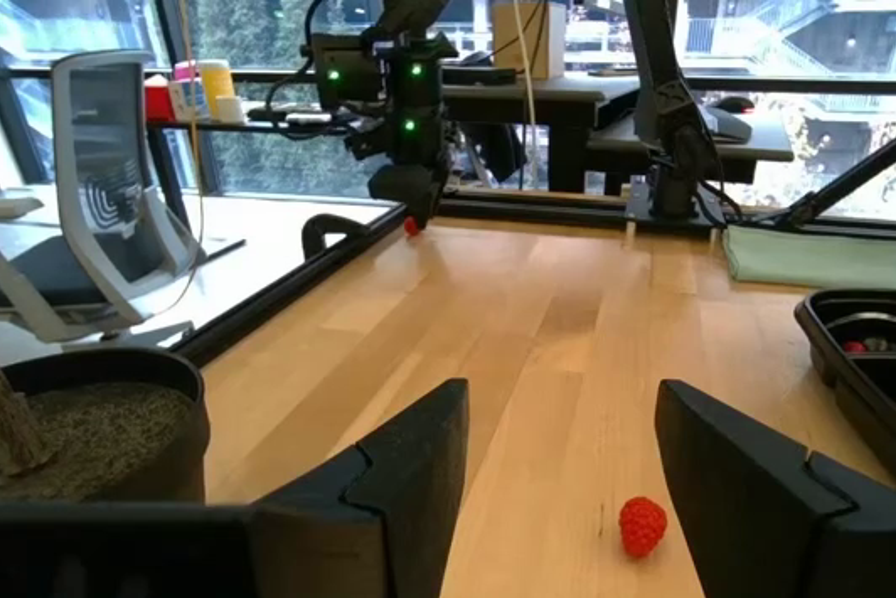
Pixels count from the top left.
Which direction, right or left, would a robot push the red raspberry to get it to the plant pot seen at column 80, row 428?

left

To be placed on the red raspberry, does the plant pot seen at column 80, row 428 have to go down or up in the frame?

down

